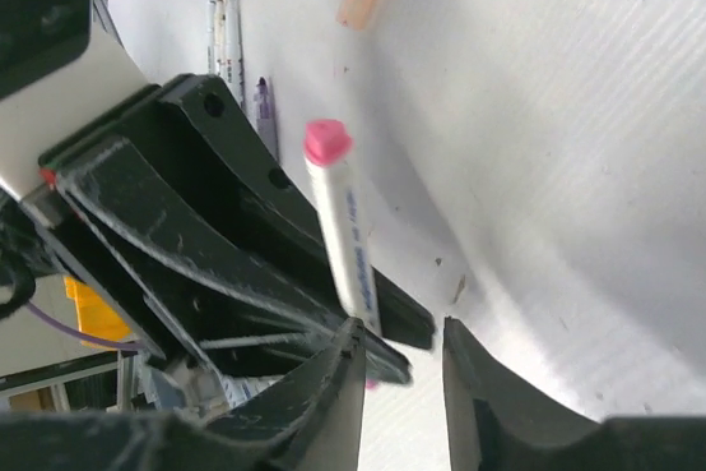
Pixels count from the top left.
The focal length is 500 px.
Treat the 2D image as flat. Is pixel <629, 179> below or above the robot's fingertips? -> above
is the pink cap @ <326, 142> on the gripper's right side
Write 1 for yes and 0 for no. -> 0
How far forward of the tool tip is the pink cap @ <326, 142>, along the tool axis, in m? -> about 0.020 metres
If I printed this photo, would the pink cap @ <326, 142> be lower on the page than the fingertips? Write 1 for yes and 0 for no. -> 0
